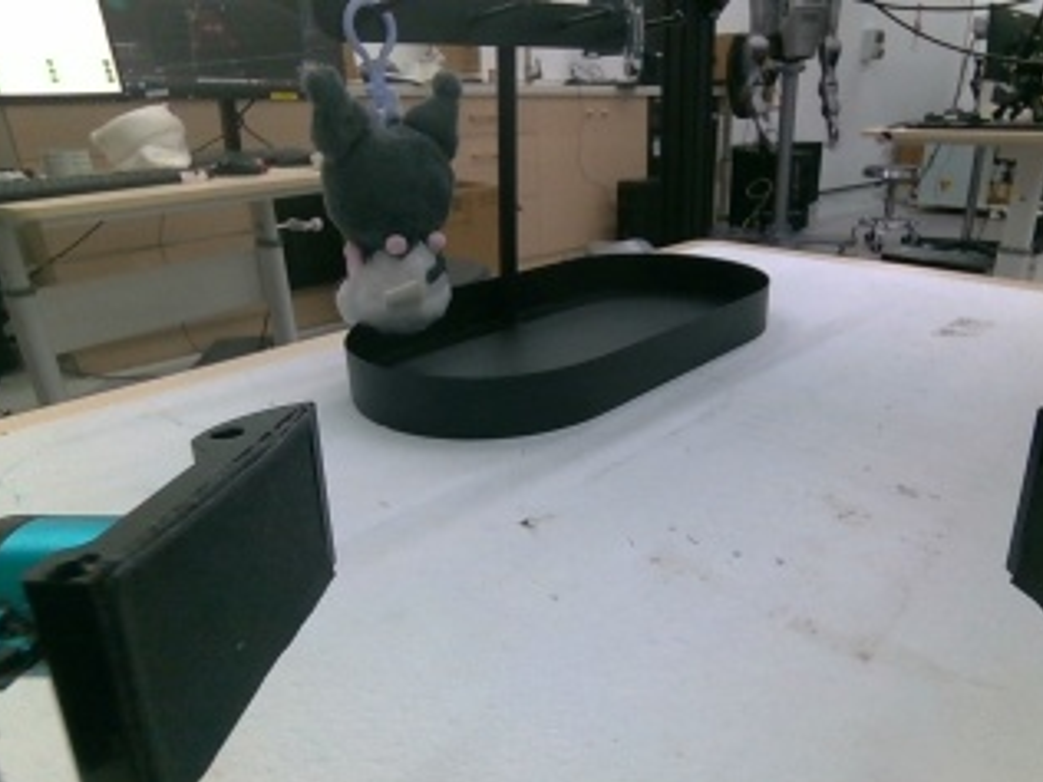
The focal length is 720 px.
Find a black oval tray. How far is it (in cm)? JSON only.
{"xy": [556, 338], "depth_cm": 45.5}
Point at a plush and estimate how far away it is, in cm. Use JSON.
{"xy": [384, 156], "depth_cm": 33.5}
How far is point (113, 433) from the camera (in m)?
0.333
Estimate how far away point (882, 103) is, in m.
4.063
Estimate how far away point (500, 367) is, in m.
0.408
